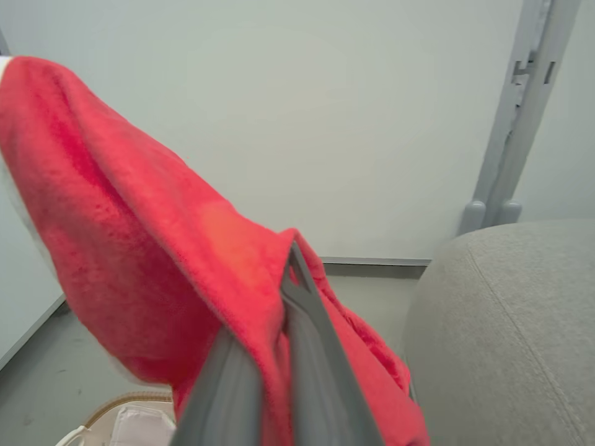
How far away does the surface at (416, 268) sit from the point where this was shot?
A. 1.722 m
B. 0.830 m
B. 0.830 m
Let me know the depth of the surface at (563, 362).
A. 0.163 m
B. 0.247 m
B. 0.247 m
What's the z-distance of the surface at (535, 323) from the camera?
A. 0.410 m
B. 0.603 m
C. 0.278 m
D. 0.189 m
C. 0.278 m
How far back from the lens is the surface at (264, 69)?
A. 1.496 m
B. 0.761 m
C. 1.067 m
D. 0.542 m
D. 0.542 m
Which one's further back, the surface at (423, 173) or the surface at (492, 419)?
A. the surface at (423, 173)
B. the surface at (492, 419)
A. the surface at (423, 173)
